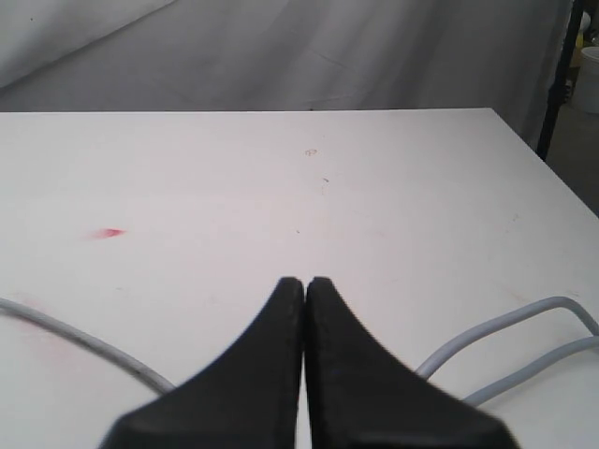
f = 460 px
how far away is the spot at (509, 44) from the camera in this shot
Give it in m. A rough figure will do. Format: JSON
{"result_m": 0.90}
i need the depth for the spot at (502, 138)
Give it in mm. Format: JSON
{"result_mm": 602}
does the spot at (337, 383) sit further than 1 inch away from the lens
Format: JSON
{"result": true}
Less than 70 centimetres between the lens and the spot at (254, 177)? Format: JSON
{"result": true}
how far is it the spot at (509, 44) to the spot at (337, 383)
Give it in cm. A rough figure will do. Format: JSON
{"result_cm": 98}
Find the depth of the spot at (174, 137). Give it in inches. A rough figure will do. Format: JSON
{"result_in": 24}
